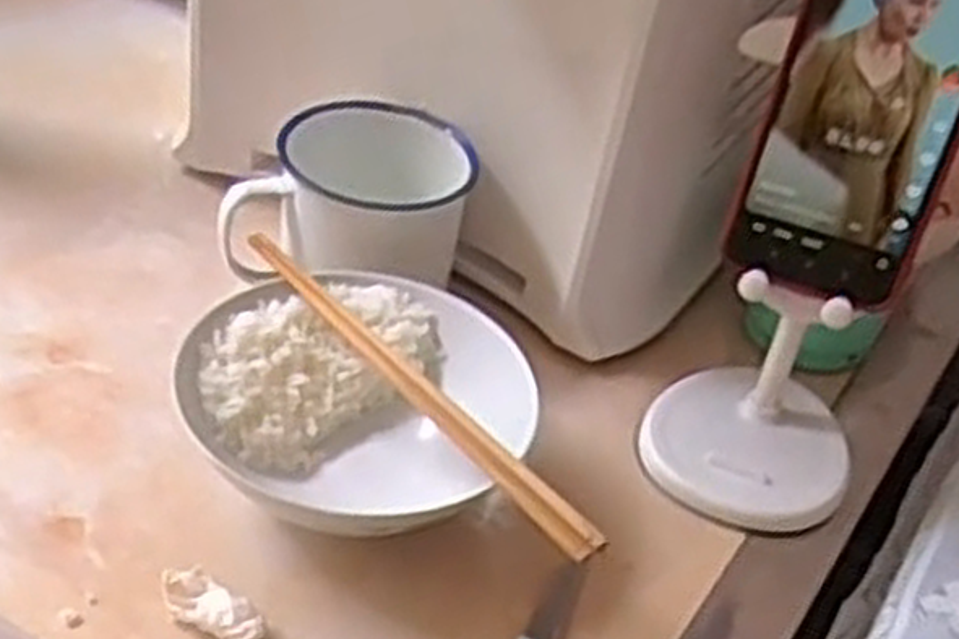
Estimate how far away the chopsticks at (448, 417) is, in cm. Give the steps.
Opposite edges: (261, 234), (594, 554)
Physical size ~ 19.6 cm
Apparent size = sqrt((594 - 261)**2 + (554 - 234)**2) = 462 px
Focal length ~ 1300 px
Distance = focal length * physical size / apparent size = 1300 * 19.6 / 462 = 55.2 cm
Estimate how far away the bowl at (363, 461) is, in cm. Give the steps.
Opposite edges: (172, 404), (540, 404)
Physical size ~ 16.5 cm
Apparent size = 540 - 172 = 368 px
Distance = focal length * physical size / apparent size = 1300 * 16.5 / 368 = 58.3 cm
